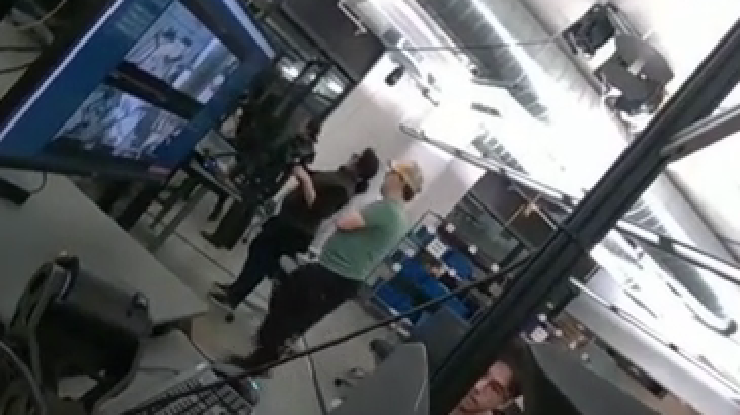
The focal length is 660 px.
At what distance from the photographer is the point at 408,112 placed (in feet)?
17.530

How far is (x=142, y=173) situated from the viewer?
1388 mm

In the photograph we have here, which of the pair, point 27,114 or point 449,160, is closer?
point 27,114

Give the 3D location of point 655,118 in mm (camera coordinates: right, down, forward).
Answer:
(290, -90, 654)

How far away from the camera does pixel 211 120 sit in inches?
59.08

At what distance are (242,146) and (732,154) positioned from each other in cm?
341.3

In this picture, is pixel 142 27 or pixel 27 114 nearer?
pixel 27 114

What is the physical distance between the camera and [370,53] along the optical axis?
530.6cm

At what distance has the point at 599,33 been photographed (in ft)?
12.401

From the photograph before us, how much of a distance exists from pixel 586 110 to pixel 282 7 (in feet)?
8.072

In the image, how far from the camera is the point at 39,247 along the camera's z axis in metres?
1.110

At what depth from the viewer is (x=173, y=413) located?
1.057 m

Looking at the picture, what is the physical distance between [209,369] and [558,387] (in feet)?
4.276

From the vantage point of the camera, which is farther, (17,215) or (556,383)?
(17,215)

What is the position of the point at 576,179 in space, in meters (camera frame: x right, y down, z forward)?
(1.586, -0.215, 4.955)

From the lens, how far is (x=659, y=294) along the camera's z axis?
4.902 m

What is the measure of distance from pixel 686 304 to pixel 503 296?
15.585 ft

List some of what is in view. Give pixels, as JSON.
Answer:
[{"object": "table", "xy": [74, 243]}]
